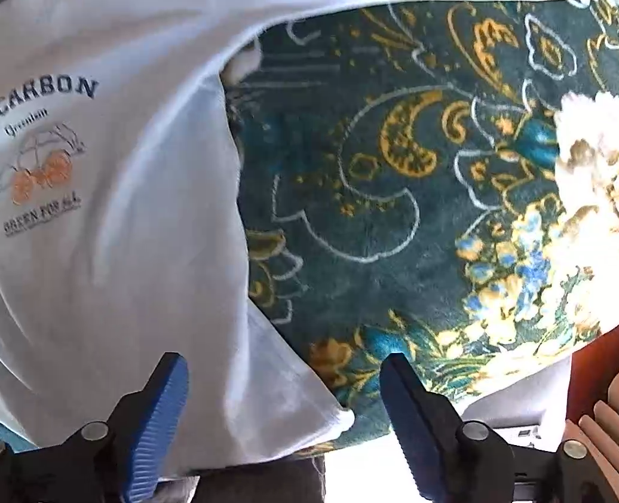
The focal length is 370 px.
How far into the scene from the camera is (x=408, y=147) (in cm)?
22.6

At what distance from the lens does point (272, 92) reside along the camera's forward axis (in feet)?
0.719

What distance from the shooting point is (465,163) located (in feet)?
0.754

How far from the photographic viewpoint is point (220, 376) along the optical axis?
22.9 centimetres

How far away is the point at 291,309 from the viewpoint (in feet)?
0.802

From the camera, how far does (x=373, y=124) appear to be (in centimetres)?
22.2

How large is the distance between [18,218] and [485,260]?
33.9 centimetres

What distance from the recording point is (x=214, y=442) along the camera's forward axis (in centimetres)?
23.2

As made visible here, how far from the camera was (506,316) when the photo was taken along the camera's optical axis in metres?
0.256

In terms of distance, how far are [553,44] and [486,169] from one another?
0.136 metres

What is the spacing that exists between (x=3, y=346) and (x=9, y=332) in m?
0.017

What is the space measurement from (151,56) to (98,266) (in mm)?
139

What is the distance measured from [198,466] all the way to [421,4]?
37.4 centimetres

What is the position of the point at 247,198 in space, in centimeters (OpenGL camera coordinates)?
(-3.9, 3.3, -22.9)

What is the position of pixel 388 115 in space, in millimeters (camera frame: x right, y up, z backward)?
(52, 87, -221)

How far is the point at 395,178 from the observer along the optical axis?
0.230 metres

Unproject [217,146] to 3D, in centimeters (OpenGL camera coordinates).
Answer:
(-5.7, 6.6, -21.8)

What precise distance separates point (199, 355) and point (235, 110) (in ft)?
0.526
